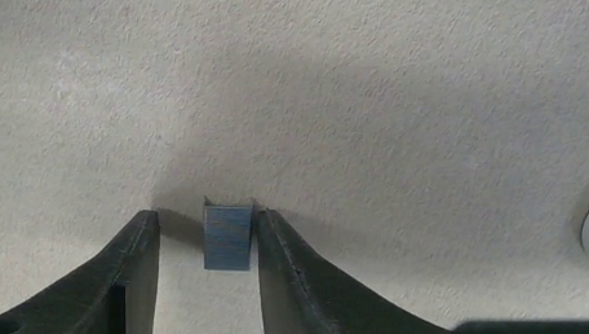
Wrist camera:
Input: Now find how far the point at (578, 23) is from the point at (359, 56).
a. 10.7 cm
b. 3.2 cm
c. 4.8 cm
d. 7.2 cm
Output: c.
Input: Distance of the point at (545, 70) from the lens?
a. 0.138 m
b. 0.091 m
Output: a.
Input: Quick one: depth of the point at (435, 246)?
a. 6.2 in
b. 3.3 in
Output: a.
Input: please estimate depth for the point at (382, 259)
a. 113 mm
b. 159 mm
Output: b.
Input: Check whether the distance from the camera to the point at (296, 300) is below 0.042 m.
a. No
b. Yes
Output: a.
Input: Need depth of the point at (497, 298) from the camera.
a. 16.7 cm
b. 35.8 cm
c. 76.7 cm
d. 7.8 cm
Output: a.
